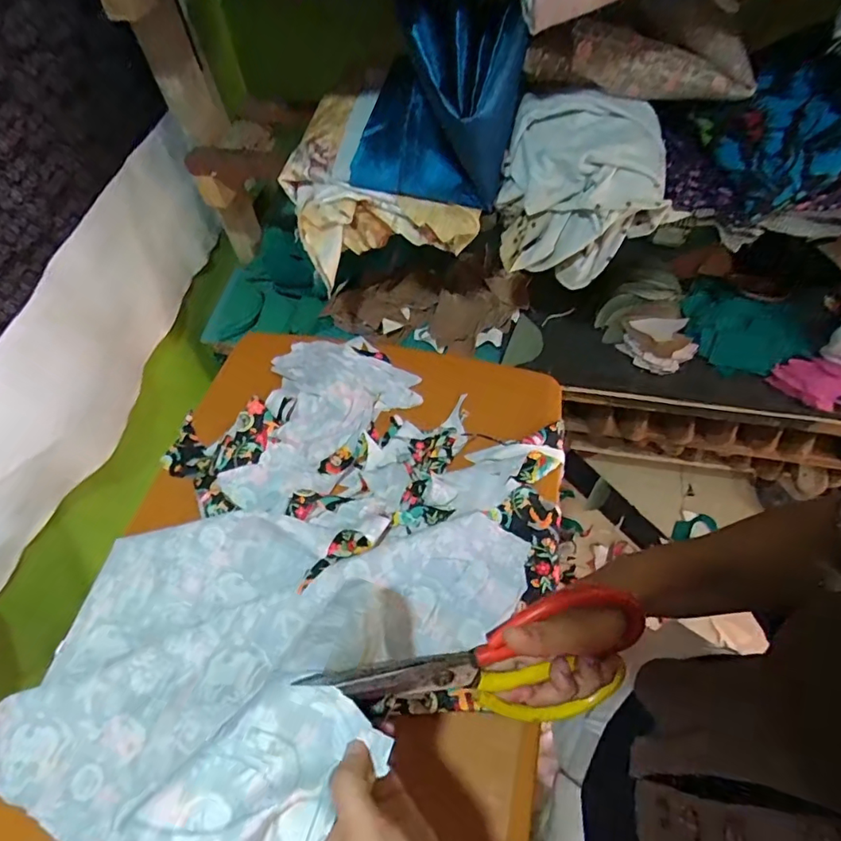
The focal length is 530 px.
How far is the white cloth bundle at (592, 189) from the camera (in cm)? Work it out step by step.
Endpoints: (582, 89), (581, 289)
Physical size: about 24.2 cm
Apparent size = sqrt((582 - 581)^2 + (289 - 89)^2) = 200 px
Depth = focal length * physical size / apparent size = 530 * 24.2 / 200 = 64.1 cm
